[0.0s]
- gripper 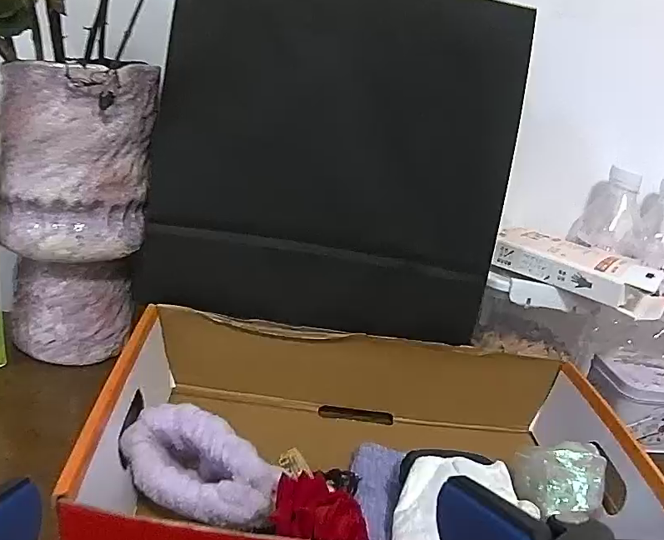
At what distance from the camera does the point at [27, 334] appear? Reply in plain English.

Measured from the camera, the point at [27, 334] is 44.9 centimetres away.

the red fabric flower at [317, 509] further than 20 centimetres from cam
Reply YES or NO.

YES

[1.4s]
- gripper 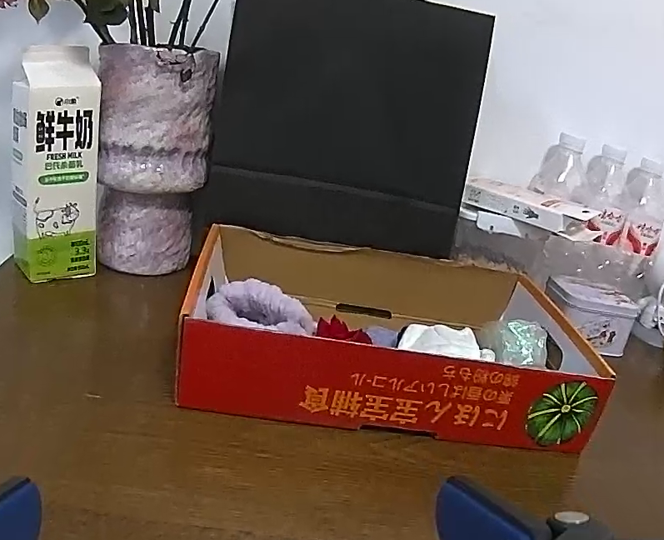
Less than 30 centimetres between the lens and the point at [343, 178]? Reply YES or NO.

NO

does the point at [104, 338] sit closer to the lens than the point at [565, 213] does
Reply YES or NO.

YES

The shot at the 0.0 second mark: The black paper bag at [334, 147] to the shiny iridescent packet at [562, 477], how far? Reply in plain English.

Measured point to point, the black paper bag at [334, 147] and the shiny iridescent packet at [562, 477] are 26.0 centimetres apart.

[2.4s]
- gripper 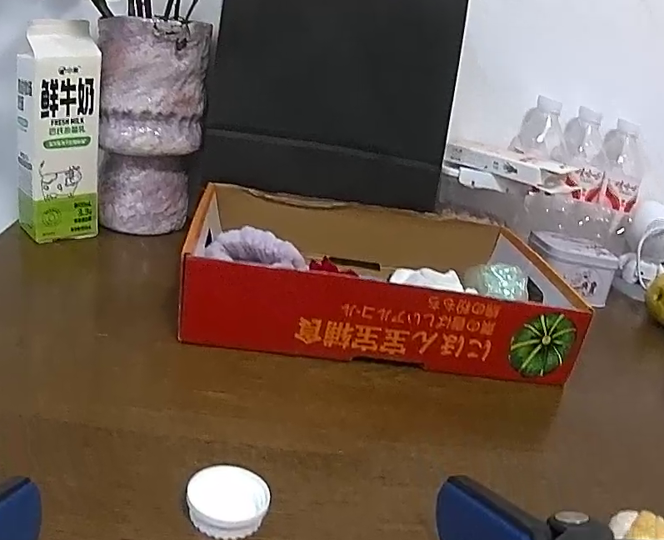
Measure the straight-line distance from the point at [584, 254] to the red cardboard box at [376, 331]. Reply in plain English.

Between the point at [584, 254] and the red cardboard box at [376, 331], the distance is 35.1 centimetres.

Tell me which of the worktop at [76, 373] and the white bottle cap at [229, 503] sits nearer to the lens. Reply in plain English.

From the camera's viewpoint, the closer of the worktop at [76, 373] and the white bottle cap at [229, 503] is the white bottle cap.

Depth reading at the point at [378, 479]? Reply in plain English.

The point at [378, 479] sits 34.0 centimetres from the camera.

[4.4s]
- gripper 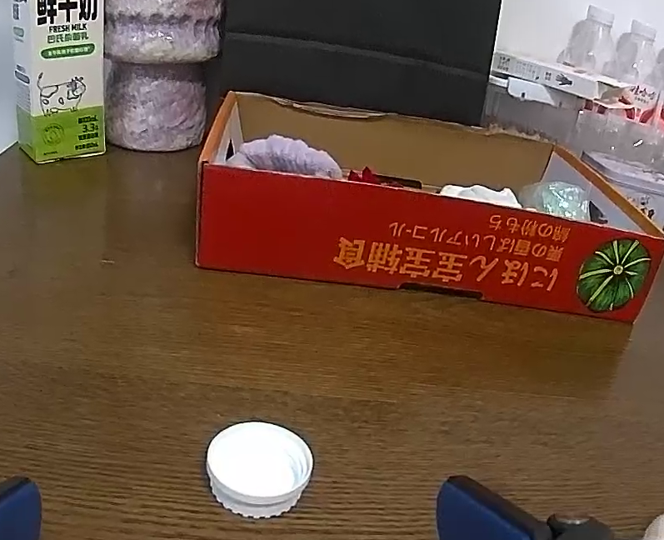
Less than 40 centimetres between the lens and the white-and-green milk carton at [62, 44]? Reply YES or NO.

NO

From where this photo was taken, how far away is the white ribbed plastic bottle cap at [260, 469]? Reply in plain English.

The white ribbed plastic bottle cap at [260, 469] lies at roughly 22.2 centimetres from the camera.

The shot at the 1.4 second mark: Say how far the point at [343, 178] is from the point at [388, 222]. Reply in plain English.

The straight-line distance between the point at [343, 178] and the point at [388, 222] is 6.3 centimetres.

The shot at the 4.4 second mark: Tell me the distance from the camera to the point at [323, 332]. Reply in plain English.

Measured from the camera, the point at [323, 332] is 34.4 centimetres away.

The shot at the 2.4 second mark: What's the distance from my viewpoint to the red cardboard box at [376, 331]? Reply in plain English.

The estimated depth of the red cardboard box at [376, 331] from the camera is 45.5 centimetres.

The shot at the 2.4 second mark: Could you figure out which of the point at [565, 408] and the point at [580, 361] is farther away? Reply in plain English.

Of the pair the point at [565, 408] and the point at [580, 361], the one farther out is the point at [580, 361].

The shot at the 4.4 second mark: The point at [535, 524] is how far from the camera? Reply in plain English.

The camera sees the point at [535, 524] at a depth of 10.2 centimetres.

